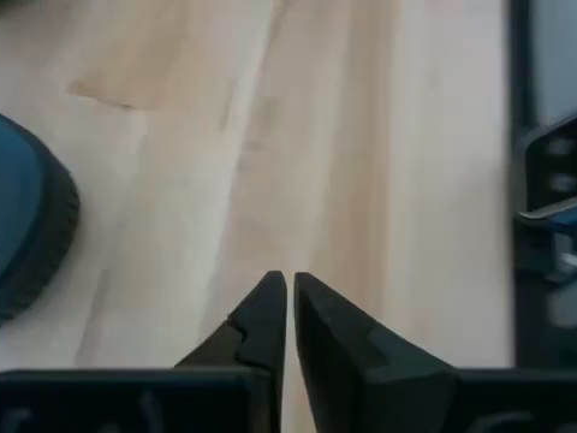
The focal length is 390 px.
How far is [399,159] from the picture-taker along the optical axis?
0.768ft

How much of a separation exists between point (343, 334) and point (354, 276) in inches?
5.44

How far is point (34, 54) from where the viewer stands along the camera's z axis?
200mm

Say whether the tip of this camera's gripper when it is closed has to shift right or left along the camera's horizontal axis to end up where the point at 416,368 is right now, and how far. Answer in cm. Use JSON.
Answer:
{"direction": "right", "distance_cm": 1.8}

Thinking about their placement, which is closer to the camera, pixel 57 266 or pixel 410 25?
pixel 57 266

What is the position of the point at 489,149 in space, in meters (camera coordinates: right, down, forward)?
(0.124, -0.041, 0.253)

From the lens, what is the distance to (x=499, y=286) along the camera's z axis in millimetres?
223

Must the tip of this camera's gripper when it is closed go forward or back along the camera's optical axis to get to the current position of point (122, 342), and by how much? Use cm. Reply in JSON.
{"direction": "forward", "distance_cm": 5.8}

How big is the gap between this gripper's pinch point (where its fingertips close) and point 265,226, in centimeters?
9.3

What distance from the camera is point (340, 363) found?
2.57 inches

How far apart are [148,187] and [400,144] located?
147mm

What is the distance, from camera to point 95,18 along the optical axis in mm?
216

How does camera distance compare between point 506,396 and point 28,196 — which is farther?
point 28,196

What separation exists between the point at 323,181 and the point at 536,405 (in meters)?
0.18

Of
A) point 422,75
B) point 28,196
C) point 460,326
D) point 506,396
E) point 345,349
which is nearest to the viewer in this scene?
point 506,396

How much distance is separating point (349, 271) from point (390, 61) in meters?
0.14

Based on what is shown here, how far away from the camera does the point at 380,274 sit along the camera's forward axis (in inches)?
8.21

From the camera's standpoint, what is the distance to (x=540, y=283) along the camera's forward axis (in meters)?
0.22

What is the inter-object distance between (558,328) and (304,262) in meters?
0.14

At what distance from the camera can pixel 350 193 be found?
0.22m

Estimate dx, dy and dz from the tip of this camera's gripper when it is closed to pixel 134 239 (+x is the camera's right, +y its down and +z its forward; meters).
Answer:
(-0.075, -0.009, 0.073)

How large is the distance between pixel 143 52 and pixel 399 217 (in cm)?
17.2

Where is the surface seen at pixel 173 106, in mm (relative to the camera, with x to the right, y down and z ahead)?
(-64, -61, 210)

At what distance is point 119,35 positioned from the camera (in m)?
0.22

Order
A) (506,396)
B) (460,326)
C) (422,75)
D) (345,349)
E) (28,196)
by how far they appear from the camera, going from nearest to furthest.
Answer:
(506,396) < (345,349) < (28,196) < (460,326) < (422,75)

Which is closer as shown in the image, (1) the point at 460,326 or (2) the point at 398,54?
(1) the point at 460,326

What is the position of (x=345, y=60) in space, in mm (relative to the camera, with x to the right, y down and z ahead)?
(35, -98, 248)
